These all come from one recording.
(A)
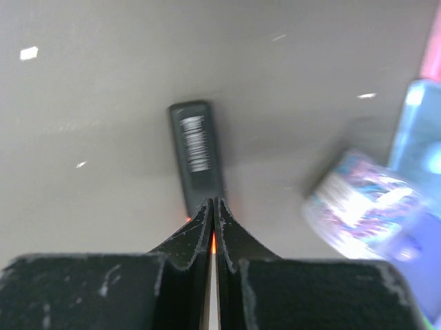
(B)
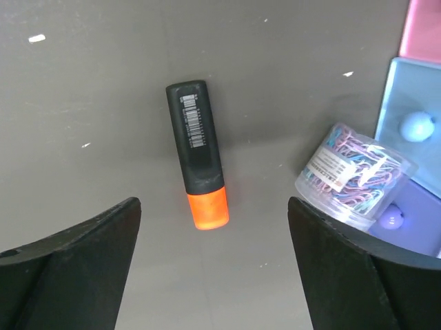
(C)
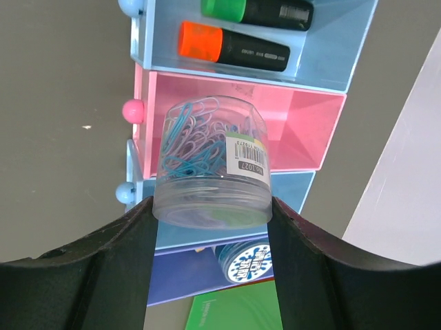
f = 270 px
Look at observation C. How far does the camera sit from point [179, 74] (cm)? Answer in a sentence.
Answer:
Point [179, 74] is at a depth of 17.1 centimeters.
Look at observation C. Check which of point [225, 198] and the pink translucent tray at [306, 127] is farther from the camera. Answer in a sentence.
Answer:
Checking point [225, 198] against the pink translucent tray at [306, 127], the farther from the camera turns out to be the pink translucent tray at [306, 127].
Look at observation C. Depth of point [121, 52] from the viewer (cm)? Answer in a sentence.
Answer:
Point [121, 52] appears at a camera distance of 21.6 centimeters.
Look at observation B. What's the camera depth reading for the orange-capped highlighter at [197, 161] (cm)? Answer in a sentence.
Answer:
From where the picture was taken, the orange-capped highlighter at [197, 161] is about 17.5 centimeters away.
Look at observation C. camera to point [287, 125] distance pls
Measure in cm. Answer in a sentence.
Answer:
The estimated depth of point [287, 125] from the camera is 29.7 centimeters.
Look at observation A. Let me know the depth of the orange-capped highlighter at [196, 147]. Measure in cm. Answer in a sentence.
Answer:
The camera sees the orange-capped highlighter at [196, 147] at a depth of 15.4 centimeters.
